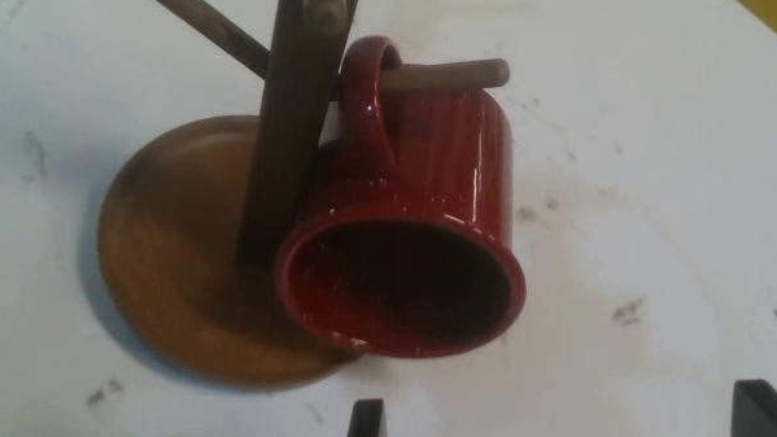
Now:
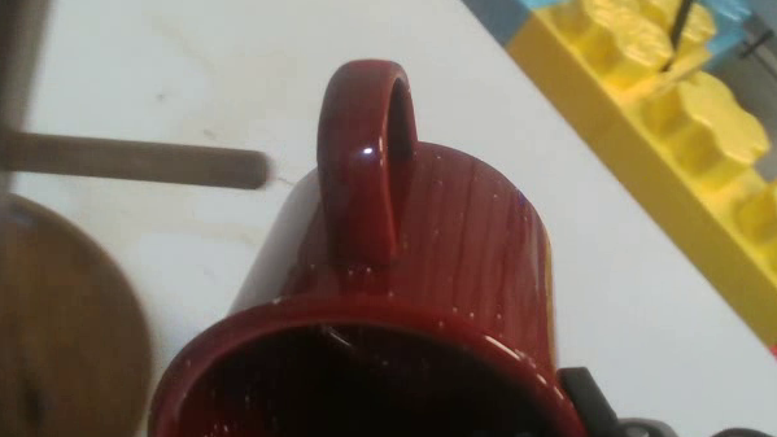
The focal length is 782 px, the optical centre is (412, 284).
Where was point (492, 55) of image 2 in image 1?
out of view
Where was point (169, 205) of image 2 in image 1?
hidden
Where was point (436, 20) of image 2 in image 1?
out of view
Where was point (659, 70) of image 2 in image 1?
out of view
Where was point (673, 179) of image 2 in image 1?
out of view
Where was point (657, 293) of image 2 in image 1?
out of view
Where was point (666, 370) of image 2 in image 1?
out of view
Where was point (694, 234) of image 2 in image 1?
out of view
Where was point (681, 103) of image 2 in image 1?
out of view
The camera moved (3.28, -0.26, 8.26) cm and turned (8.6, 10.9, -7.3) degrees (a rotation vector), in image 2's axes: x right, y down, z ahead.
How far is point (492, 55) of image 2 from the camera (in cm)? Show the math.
Same point in image 1: out of view, so can't triangulate
Estimated depth ≈ 61.1 cm
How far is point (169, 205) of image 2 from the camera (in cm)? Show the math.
Same point in image 1: hidden, so can't triangulate
Estimated depth ≈ 38.3 cm
